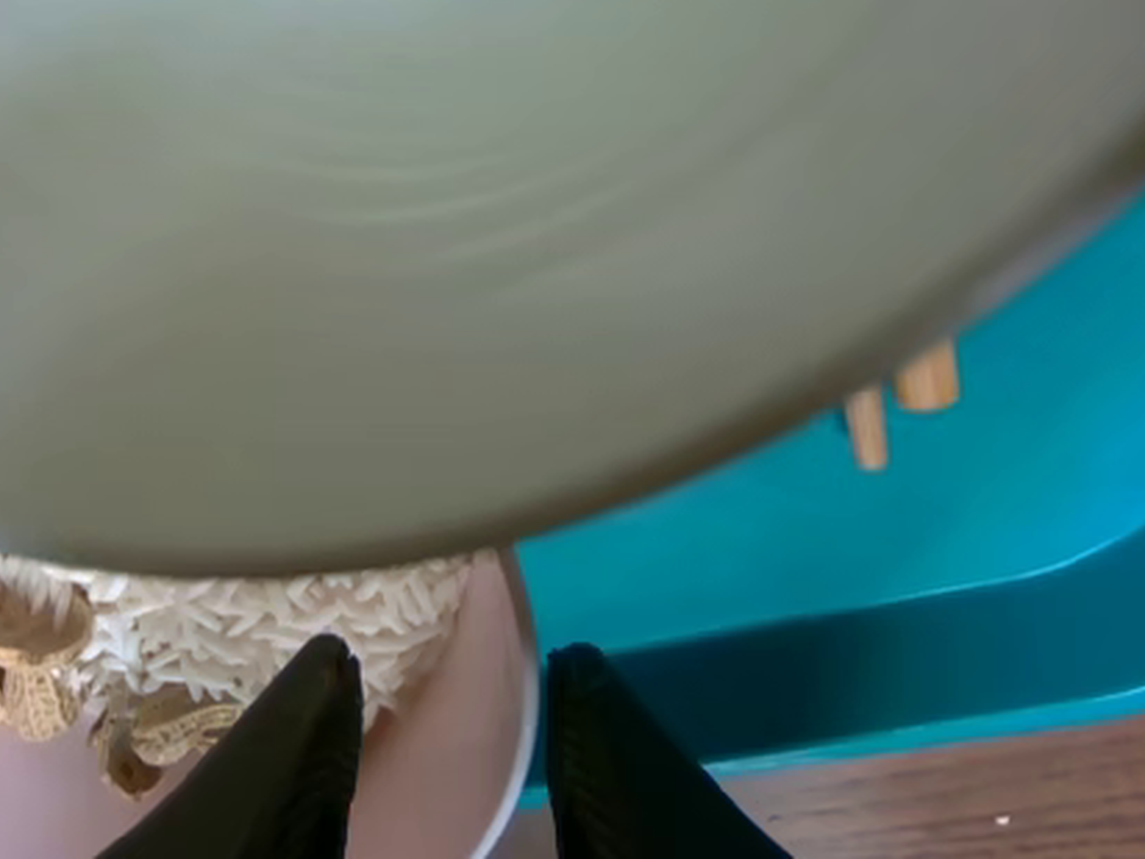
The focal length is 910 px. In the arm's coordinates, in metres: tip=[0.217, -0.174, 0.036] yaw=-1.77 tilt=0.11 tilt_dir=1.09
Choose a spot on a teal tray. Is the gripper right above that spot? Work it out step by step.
Teal tray: pixel (1079, 562)
Going straight down, the gripper lands at: (462, 580)
Error right in the image ≈ 0.086 m
Error up in the image ≈ -0.008 m
Image right, in the arm's axes = (cos(yaw), sin(yaw)) = (cos(-1.77), sin(-1.77)) = (-0.198, -0.980)
Image up, in the arm's axes = (-sin(yaw), cos(yaw)) = (0.980, -0.198)
Move = error right × image right + error up × image up = 0.086 × (-0.198, -0.980) + (-0.008) × (0.980, -0.198) = (-0.025, -0.083) m
Goal = tip + move = (0.217, -0.174) + (-0.025, -0.083) = (0.192, -0.257) m
Distance to move = √((-0.025)² + (-0.083)²) = 0.087 m
Lined up (within 0.02 m)? 0.087 ≥ 0.02, so no
